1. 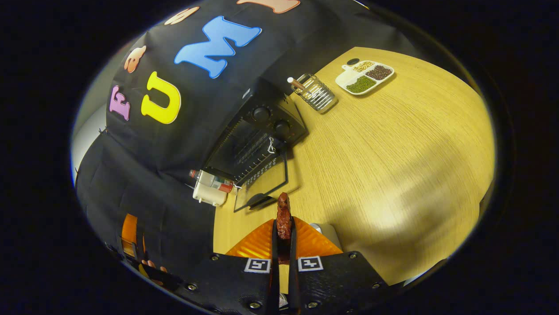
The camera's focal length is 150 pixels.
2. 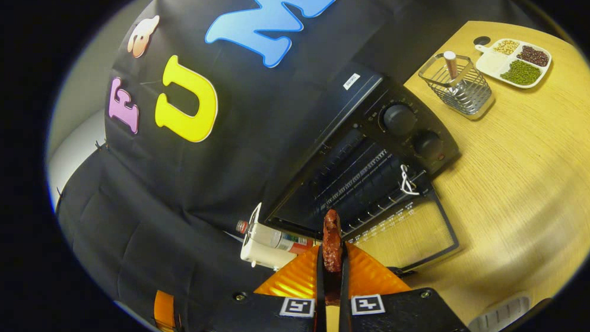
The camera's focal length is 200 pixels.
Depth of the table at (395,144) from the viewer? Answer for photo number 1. approximately 0.170 meters
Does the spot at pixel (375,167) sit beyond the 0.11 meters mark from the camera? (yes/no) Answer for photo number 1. yes
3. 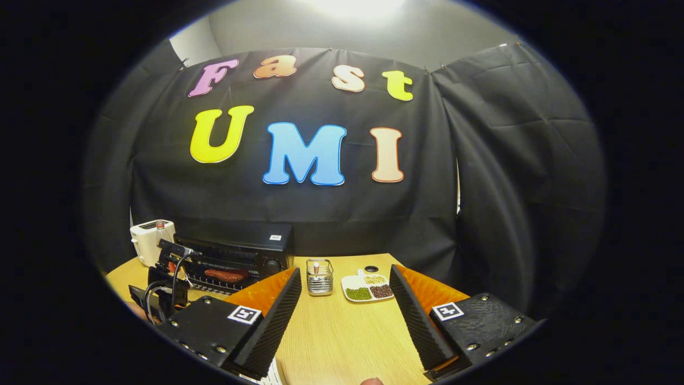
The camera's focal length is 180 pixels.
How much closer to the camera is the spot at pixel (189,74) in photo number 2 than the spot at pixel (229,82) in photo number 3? 0.123 meters
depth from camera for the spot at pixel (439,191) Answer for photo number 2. approximately 0.222 meters
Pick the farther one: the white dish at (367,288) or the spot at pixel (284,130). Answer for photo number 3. the spot at pixel (284,130)
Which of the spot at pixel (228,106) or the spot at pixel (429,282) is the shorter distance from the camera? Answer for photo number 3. the spot at pixel (429,282)
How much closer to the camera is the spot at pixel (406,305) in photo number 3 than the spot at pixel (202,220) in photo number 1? 0.989 meters
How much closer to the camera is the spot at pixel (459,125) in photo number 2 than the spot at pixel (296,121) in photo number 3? 0.471 meters
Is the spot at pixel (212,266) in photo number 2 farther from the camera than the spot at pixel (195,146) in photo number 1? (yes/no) yes
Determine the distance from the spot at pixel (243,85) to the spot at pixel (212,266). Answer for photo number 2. approximately 1.204 meters
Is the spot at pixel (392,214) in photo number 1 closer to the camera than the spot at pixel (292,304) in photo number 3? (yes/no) no
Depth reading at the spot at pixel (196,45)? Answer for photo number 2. approximately 0.429 meters
